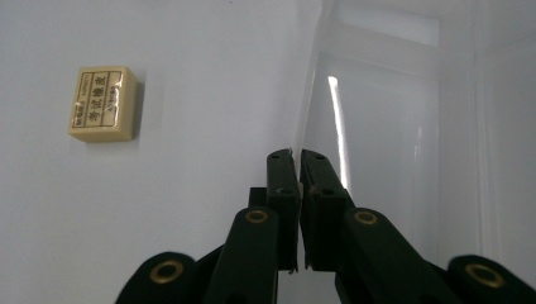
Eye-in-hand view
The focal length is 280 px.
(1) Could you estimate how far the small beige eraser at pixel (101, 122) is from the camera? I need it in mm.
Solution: 117 mm
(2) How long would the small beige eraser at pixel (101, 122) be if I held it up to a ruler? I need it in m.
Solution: 0.034 m
